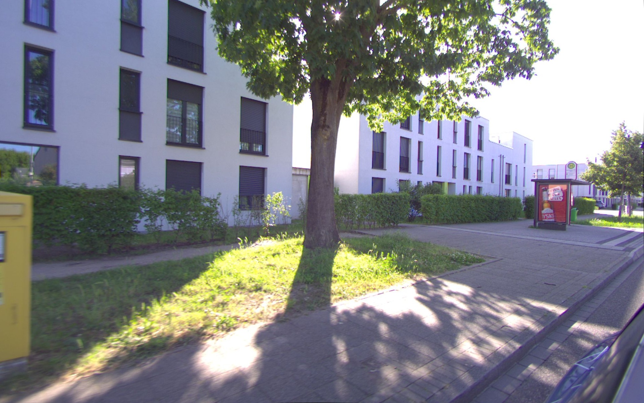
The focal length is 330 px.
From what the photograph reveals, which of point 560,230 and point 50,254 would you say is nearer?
point 50,254

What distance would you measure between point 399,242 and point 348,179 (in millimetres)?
11943

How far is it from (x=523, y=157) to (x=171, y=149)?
41.5 meters

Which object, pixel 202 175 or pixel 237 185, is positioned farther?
pixel 237 185

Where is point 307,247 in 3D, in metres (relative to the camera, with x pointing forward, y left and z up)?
(7.16, 0.23, -1.03)

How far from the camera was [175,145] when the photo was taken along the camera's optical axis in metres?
12.3

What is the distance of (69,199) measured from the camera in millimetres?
6511

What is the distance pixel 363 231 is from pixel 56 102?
10.1 m

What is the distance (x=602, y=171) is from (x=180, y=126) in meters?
28.2

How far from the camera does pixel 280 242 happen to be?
25.4 ft

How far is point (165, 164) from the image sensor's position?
12208 mm

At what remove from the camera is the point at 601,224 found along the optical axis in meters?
18.6

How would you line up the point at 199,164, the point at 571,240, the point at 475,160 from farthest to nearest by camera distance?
the point at 475,160
the point at 199,164
the point at 571,240

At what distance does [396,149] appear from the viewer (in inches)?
867

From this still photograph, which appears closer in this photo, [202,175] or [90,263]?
[90,263]

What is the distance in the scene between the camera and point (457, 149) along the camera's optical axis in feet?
93.3

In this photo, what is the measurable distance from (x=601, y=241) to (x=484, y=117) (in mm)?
24242

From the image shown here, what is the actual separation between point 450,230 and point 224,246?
331 inches

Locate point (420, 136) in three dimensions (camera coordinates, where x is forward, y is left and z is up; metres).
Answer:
(24.08, -7.45, 4.22)

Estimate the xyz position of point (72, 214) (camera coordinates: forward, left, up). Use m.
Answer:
(6.58, 4.84, -0.32)

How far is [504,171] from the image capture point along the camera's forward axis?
118ft

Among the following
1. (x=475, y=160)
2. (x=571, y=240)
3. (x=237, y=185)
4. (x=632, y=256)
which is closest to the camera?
(x=632, y=256)

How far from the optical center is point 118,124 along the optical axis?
11.0m
